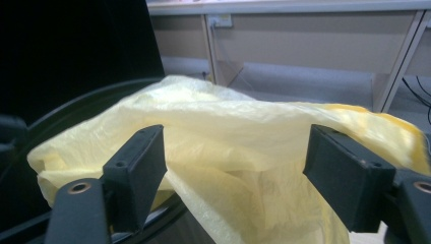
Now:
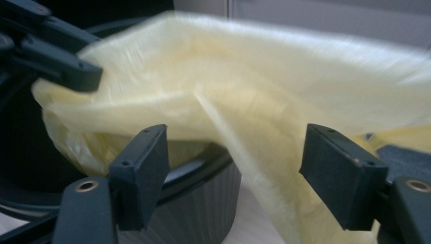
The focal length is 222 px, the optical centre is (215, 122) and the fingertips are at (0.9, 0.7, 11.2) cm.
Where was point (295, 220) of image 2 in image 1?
out of view
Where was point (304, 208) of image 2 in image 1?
[260, 234]
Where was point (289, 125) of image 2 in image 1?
[238, 164]
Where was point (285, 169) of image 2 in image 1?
[231, 204]
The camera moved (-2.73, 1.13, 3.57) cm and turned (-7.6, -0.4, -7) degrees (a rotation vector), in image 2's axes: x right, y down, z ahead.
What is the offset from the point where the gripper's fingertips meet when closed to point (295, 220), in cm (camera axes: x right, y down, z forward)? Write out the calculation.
In image 1: out of view, so can't triangulate
Depth by eye ~ 12.1 cm
Right of the camera = (x - centre x) * depth / focal length = (295 - 215) * 12.1 / 222 = 4.4 cm
Down from the camera = (y - centre y) * depth / focal length = (220 - 122) * 12.1 / 222 = 5.3 cm
From the fingertips = (right, down, depth) - fingertips = (4.4, 5.3, 12.1) - (0.9, 0.7, 11.2) = (3.5, 4.6, 0.9) cm
Between the fingers? no
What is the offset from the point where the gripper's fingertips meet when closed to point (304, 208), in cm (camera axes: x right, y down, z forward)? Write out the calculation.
In image 1: (260, 234)
Lens distortion: small
Corrected for the turn = (260, 234) rotated by (7.6, 0.4, 7) degrees = (248, 204)
Parallax in x = 248 - 304 = -56 px
Pixels from centre = 248 - 215 = 33 px
Depth = (focal length * move right - pixels from centre * move ahead) / parallax = (222 * (-2.73) - 33 * 3.57) / (-56) = (-606.06 - 117.81) / (-56) = -723.87 / (-56) = 12.9 cm
Right of the camera = (x - centre x) * depth / focal length = (304 - 215) * 12.9 / 222 = 5.2 cm
Down from the camera = (y - centre y) * depth / focal length = (208 - 122) * 12.9 / 222 = 5.0 cm
From the fingertips = (right, down, depth) - fingertips = (5.2, 5.0, 12.9) - (0.9, 0.7, 11.2) = (4.3, 4.3, 1.7) cm
Between the fingers? no
